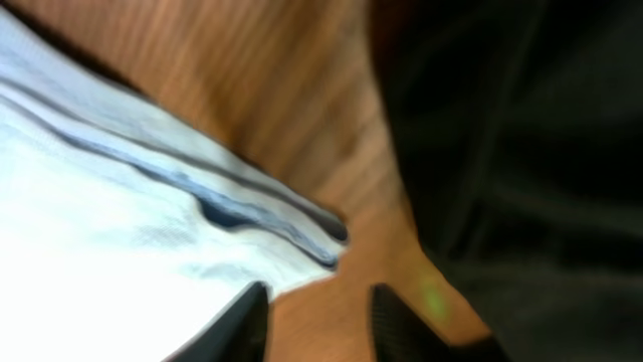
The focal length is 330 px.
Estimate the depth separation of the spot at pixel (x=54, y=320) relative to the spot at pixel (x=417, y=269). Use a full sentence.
Relative to the camera, the spot at pixel (x=54, y=320) is deeper than the spot at pixel (x=417, y=269) by 0.9 inches.

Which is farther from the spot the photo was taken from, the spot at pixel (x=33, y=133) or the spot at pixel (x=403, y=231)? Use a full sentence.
Measured from the camera, the farther of the spot at pixel (x=33, y=133) and the spot at pixel (x=403, y=231) is the spot at pixel (x=403, y=231).

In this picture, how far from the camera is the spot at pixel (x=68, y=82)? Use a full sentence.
Judging by eye, the spot at pixel (x=68, y=82) is 3.3 inches from the camera.

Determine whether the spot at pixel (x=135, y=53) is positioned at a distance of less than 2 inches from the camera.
no

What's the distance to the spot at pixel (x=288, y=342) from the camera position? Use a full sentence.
Along the camera's viewing axis, the spot at pixel (x=288, y=342) is 8.2 inches out.

